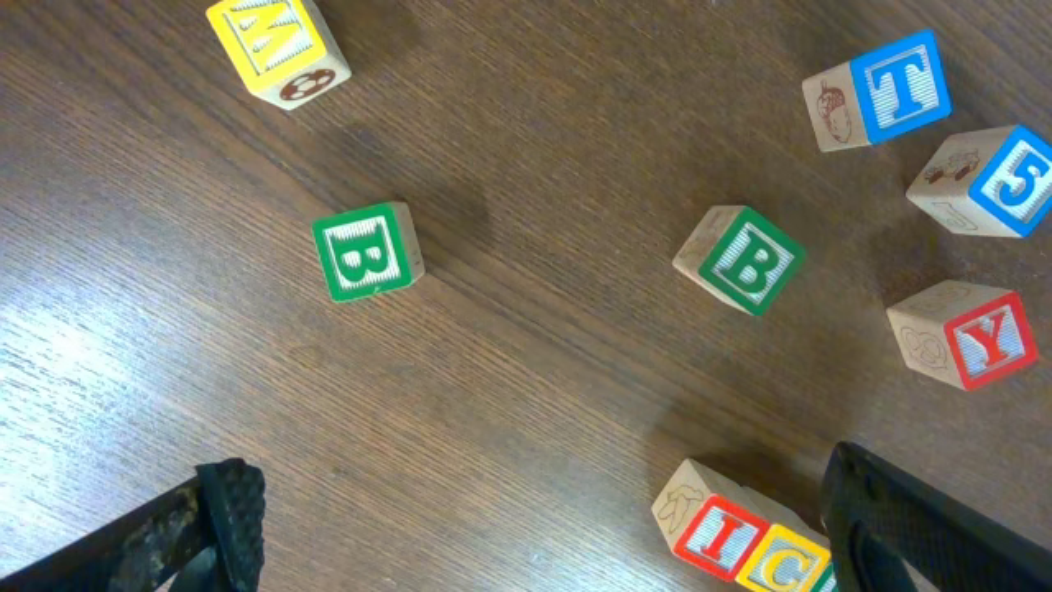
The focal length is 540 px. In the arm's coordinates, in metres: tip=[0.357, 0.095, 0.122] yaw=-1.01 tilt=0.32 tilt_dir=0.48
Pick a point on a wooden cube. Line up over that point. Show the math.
Wooden cube: pixel (959, 323)
Where the gripper would land: (515, 334)
Offset right in the image ≈ 0.166 m
Offset up in the image ≈ 0.011 m
Image right, in the arm's axes = (cos(yaw), sin(yaw)) = (cos(-1.01), sin(-1.01)) = (0.532, -0.847)
Image up, in the arm's axes = (-sin(yaw), cos(yaw)) = (0.847, 0.532)
Move = offset right × image right + offset up × image up = 0.166 × (0.532, -0.847) + 0.011 × (0.847, 0.532) = (0.098, -0.135) m
Goal = tip + move = (0.357, 0.095) + (0.098, -0.135) = (0.455, -0.040) m
Length of the move = √(0.098² + (-0.135)²) = 0.167 m
Already lined up (within 0.02 m)? 0.167 ≥ 0.02, so no
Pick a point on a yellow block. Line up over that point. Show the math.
Yellow block: pixel (268, 33)
Where the gripper would land: (515, 334)
Offset right in the image ≈ -0.082 m
Offset up in the image ≈ 0.108 m
Image right, in the arm's axes = (cos(yaw), sin(yaw)) = (cos(-1.01), sin(-1.01)) = (0.532, -0.847)
Image up, in the arm's axes = (-sin(yaw), cos(yaw)) = (0.847, 0.532)
Move = offset right × image right + offset up × image up = -0.082 × (0.532, -0.847) + 0.108 × (0.847, 0.532) = (0.048, 0.127) m
Goal = tip + move = (0.357, 0.095) + (0.048, 0.127) = (0.405, 0.222) m
Length of the move = √(0.048² + 0.127²) = 0.136 m
Already lined up (within 0.02 m)? 0.136 ≥ 0.02, so no
